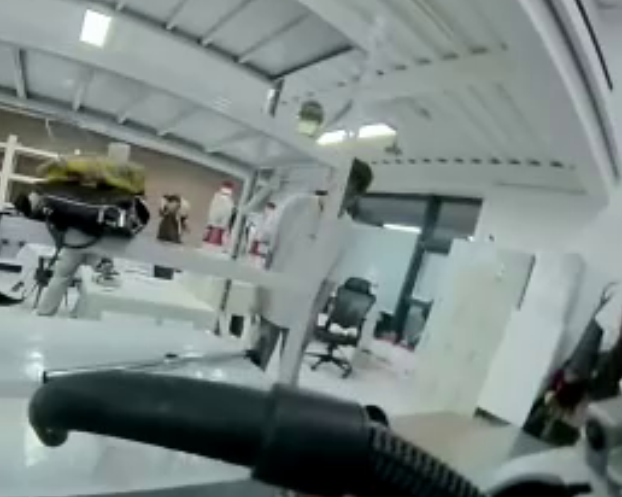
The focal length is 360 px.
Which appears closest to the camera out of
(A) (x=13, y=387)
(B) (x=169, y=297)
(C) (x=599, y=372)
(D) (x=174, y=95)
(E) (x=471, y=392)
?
(A) (x=13, y=387)

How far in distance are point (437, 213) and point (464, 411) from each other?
2.834 metres

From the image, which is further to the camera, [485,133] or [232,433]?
[485,133]

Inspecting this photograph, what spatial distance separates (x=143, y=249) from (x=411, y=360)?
3976mm

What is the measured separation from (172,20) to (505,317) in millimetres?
3502

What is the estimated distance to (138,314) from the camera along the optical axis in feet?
4.827

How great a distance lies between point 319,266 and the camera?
121.2 cm

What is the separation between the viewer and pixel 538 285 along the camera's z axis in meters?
3.279

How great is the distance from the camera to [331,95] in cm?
374.8

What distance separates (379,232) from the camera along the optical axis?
5.748m

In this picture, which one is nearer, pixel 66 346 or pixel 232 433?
pixel 232 433

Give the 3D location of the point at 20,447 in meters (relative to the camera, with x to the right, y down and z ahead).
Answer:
(-1.071, 0.671, 0.942)

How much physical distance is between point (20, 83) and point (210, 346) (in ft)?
3.765

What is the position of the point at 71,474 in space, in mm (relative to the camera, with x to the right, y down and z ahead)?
(-829, 735, 917)

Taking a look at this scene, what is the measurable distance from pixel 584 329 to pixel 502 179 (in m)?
1.931

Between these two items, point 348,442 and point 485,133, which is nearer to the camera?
point 348,442

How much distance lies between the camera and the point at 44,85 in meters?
1.005

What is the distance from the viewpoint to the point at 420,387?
3.756 m

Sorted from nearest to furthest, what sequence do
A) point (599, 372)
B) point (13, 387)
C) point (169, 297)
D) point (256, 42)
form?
1. point (13, 387)
2. point (256, 42)
3. point (169, 297)
4. point (599, 372)

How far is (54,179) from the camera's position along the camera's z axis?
75.5 centimetres

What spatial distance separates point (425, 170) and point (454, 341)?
2.464 meters

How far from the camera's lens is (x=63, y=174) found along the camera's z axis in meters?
0.766

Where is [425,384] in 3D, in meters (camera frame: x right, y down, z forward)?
(1.286, 1.437, 3.718)
